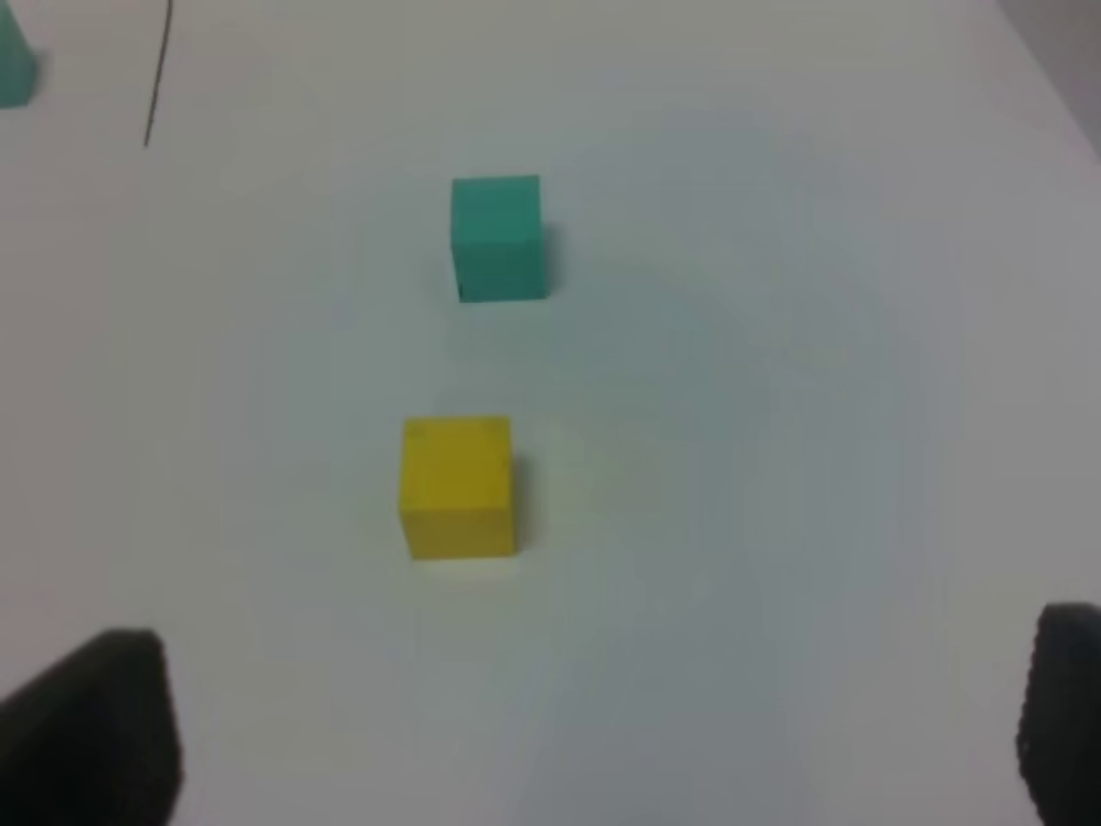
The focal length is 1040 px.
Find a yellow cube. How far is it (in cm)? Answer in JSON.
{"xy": [456, 460], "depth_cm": 36.9}
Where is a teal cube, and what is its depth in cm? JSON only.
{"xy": [494, 210], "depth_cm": 43.9}
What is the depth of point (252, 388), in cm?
44.1
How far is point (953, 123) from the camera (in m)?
0.544
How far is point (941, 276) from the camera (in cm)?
47.8
